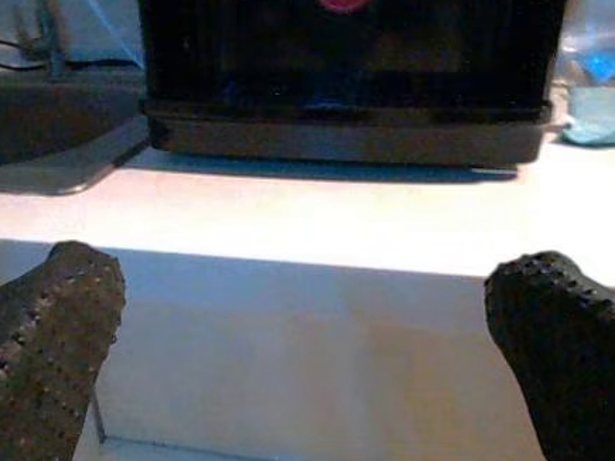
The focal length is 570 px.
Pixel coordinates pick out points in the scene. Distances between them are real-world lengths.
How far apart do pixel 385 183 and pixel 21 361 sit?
13.29 inches

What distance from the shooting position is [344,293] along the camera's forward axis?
11.32 inches

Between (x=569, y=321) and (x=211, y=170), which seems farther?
(x=211, y=170)

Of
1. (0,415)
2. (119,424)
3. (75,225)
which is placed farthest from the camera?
(119,424)

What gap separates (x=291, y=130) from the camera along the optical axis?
1.280ft

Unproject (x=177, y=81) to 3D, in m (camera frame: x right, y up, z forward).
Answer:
(-0.097, 0.111, 0.411)

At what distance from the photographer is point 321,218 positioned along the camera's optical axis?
0.336m

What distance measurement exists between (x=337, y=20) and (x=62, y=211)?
235 mm

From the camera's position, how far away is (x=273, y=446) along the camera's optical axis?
1.188ft

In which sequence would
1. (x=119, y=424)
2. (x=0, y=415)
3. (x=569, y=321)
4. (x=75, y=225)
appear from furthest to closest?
(x=119, y=424), (x=75, y=225), (x=569, y=321), (x=0, y=415)

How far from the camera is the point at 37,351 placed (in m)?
0.068

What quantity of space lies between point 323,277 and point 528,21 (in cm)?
22.0

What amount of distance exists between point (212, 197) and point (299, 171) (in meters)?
0.071

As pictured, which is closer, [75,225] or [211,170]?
[75,225]

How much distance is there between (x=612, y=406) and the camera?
74 mm

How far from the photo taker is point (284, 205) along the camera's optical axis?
353 mm

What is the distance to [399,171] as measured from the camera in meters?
0.406

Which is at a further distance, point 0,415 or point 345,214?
point 345,214

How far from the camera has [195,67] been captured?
1.367ft

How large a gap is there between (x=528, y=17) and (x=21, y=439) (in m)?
0.383

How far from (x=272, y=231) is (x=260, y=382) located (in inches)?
3.62

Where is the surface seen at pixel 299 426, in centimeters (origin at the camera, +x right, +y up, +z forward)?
(-0.6, -12.1, 35.0)

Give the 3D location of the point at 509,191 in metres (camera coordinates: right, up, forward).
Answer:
(0.132, 0.026, 0.378)
